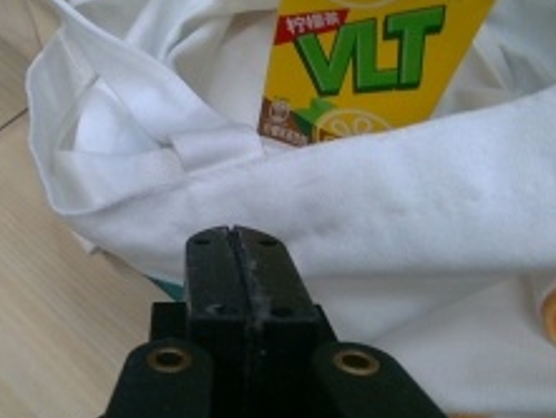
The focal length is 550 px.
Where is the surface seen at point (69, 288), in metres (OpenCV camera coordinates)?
(-0.083, 0.031, 0.206)

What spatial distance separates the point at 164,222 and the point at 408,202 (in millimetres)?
66

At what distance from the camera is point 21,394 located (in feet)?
0.60

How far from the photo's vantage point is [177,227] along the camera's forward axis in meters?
0.16

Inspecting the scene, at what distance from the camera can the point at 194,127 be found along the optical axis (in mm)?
187

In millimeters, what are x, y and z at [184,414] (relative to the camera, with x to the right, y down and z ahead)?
(-10, 23, 59)

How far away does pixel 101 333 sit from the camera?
0.20m

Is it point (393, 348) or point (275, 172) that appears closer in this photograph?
point (275, 172)

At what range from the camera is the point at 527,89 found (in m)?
0.28

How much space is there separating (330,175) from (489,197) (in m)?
0.04

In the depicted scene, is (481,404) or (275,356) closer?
(275,356)

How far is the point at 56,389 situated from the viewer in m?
0.19

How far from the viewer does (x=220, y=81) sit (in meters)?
0.26

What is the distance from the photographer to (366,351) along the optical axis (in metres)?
0.07

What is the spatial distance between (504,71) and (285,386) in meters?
0.24

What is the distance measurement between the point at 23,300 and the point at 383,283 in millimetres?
136

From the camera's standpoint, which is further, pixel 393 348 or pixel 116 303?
pixel 116 303

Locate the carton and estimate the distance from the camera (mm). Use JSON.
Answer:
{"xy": [383, 33], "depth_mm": 191}
